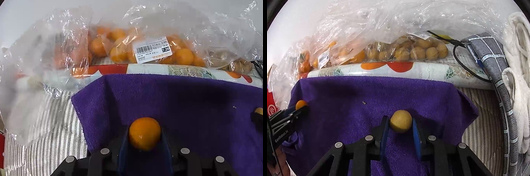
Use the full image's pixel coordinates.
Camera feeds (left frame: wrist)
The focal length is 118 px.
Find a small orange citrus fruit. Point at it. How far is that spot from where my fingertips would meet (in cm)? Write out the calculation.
Where the fingertips would meet: at (144, 129), depth ~ 13.1 cm
Small orange citrus fruit: at (144, 132), depth ~ 10.1 cm
Ahead = object depth - fingertip depth = 10.1 - 13.1 = -3.0 cm
Right of the fingertips ~ 0.0 cm
Down from the fingertips ~ -0.5 cm
Straight-line distance = sqrt(ahead**2 + right**2 + down**2) = sqrt((-3.0)**2 + 0.0**2 + (-0.5)**2) = 3.0 cm
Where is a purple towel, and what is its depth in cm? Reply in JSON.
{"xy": [194, 103], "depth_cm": 13.8}
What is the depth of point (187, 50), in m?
0.170
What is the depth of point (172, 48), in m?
0.168
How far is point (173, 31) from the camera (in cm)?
17.0
